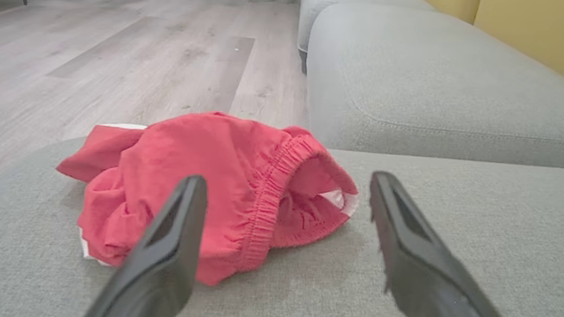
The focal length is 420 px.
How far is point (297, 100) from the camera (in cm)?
161.6
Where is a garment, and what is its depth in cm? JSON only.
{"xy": [283, 193], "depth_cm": 30.0}
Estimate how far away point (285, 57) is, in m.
2.123
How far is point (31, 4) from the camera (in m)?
2.628
